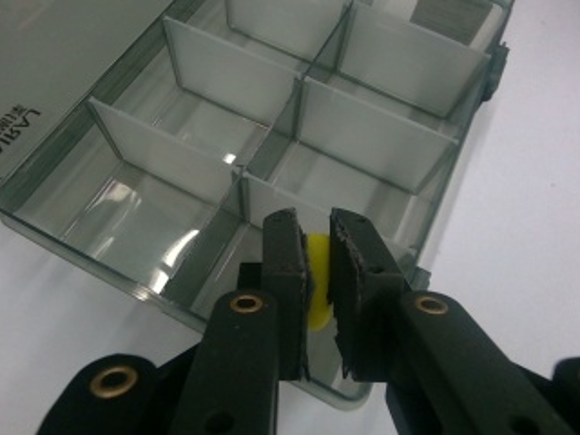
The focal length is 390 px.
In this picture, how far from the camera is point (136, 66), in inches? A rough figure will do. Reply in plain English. The estimated depth of point (136, 66) from the camera is 6 in.
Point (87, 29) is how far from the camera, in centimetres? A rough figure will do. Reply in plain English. The range from the camera to point (87, 29) is 20 cm.
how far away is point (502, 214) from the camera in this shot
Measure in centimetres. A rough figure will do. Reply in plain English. Along the camera's viewing axis, point (502, 214) is 19 cm out.
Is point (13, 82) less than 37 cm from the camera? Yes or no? yes
